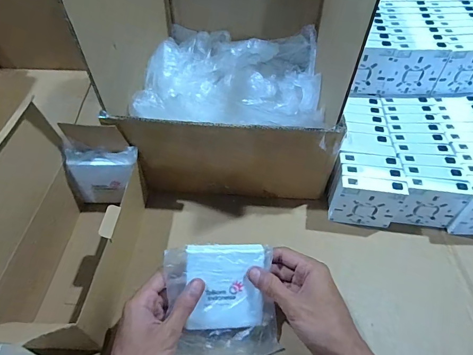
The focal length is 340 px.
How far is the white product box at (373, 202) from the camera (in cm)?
48.1
